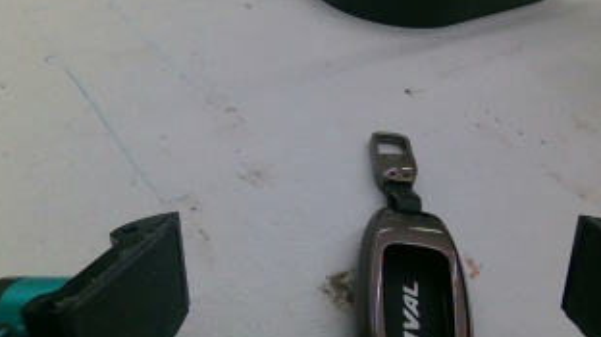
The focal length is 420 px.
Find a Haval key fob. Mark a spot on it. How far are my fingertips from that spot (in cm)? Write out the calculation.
Where the fingertips would meet: at (369, 237), depth ≈ 11.4 cm
Haval key fob: at (413, 318), depth ≈ 15.0 cm
Ahead = object depth − fingertip depth = 15.0 − 11.4 = 3.6 cm
Right of the fingertips ≈ 1.9 cm
Down from the fingertips ≈ 3.2 cm
Straight-line distance = √(ahead² + right² + down²) = √(3.6² + 1.9² + 3.2²) = 5.2 cm
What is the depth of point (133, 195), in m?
0.186
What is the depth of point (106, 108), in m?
0.225
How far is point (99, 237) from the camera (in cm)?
16.9
